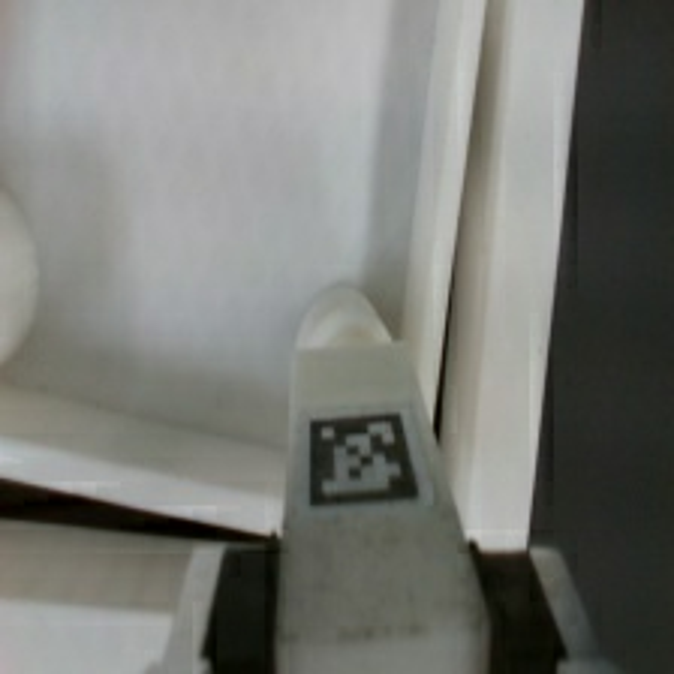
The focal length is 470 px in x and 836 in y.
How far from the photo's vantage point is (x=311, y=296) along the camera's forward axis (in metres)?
0.161

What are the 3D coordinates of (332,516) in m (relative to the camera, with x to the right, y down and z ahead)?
(-0.001, 0.016, 0.073)

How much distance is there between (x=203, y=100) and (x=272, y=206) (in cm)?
2.8

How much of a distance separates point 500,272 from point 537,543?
72mm

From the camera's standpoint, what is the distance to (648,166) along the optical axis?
0.556 feet

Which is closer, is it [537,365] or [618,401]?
[537,365]

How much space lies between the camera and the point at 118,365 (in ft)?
0.514

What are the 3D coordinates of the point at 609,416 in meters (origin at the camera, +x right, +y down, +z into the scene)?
(0.099, 0.018, 0.177)

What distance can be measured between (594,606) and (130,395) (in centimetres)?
17.6

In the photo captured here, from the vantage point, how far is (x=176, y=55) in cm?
14.9

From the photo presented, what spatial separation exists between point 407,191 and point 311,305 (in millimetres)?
39

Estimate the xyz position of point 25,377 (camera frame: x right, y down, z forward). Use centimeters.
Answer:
(-10.1, 0.8, 15.2)

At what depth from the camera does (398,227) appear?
161mm

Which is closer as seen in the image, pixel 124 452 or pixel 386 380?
pixel 386 380

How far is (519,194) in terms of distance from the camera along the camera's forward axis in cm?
13.8

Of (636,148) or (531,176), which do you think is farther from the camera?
(636,148)

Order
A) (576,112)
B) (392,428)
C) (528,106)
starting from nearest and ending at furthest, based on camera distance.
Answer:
(392,428), (528,106), (576,112)

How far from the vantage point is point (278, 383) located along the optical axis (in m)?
0.162

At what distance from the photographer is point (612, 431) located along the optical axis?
0.178 m

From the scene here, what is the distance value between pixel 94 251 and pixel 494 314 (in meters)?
0.125

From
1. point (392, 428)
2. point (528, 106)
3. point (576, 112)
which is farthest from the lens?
point (576, 112)

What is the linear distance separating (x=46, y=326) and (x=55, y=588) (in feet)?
0.153

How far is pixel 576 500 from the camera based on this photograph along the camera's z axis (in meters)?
0.179
